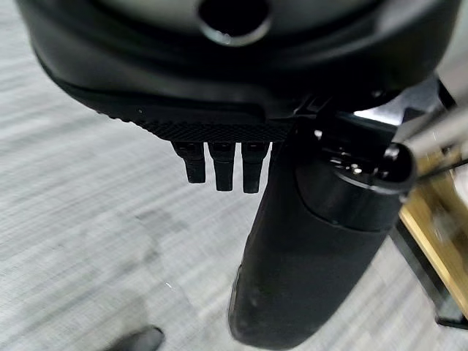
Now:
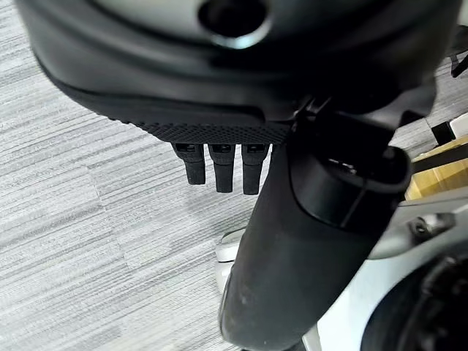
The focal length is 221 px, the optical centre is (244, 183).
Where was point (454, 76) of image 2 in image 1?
hidden
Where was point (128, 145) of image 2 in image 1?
[167, 199]
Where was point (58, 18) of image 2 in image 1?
on the gripper
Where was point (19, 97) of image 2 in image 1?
[42, 163]
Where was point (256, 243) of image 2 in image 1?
on the gripper
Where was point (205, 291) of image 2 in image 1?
hidden
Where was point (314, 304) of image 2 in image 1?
on the gripper
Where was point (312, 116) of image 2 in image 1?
on the gripper
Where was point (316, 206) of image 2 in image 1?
on the gripper
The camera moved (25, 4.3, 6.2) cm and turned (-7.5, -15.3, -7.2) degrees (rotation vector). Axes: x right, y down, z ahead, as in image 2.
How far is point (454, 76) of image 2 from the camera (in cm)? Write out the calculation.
Match in image 1: hidden, so can't triangulate
Estimated depth ≈ 66.7 cm
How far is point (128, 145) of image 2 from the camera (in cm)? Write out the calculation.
Match in image 1: (167, 199)
Lens distortion: small
Corrected for the turn = (167, 199) rotated by (7.5, 15.3, 7.2) degrees = (229, 164)
Shift in x = 229 − 128 = 101 px
Pixels from centre = 229 − 244 = -15 px
Depth = (focal length × move right − pixels from centre × move ahead) ÷ shift = (221 × 25 − (-15) × 6.2) ÷ 101 = (5525 − (-93)) ÷ 101 = 5618 ÷ 101 = 55.6 cm
